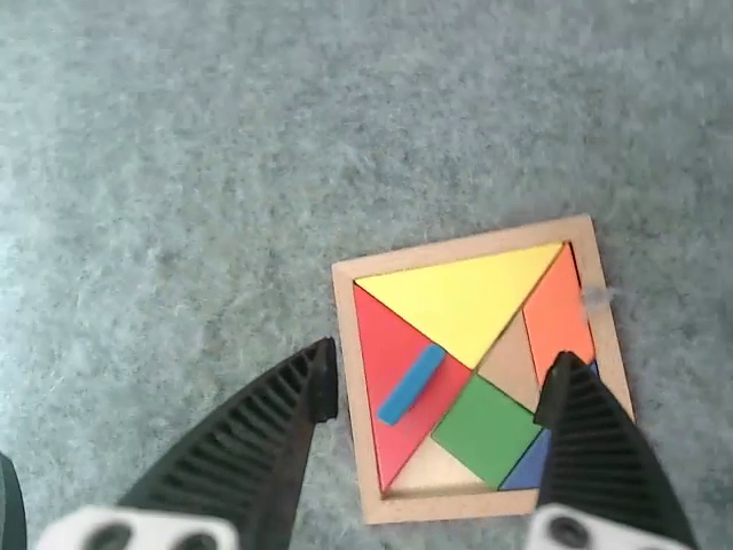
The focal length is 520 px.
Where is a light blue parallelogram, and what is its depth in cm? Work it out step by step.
Pixel: (410, 384)
Edges: (383, 421), (440, 348)
Span in pixels = √((440 − 383)² + (421 − 348)²) = 93 px
Real span ≈ 4.4 cm
Distance from the camera = focal length × real span / span in pixels = 520 × 4.4 / 93 = 24.6 cm
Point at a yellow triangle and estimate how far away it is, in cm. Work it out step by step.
Pixel: (464, 298)
Edges: (458, 261), (477, 364)
Span in pixels = √((477 − 458)² + (364 − 261)²) = 105 px
Real span ≈ 4.9 cm
Distance from the camera = focal length × real span / span in pixels = 520 × 4.9 / 105 = 24.3 cm
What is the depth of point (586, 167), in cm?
23.8
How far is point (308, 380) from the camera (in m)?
0.114
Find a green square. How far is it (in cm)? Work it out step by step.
Pixel: (486, 431)
Edges: (463, 464), (510, 399)
Span in pixels = √((510 − 463)² + (464 − 399)²) = 80 px
Real span ≈ 3.6 cm
Distance from the camera = focal length × real span / span in pixels = 520 × 3.6 / 80 = 23.4 cm
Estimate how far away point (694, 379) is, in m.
0.217
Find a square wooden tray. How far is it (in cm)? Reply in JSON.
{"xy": [351, 376], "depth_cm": 25.4}
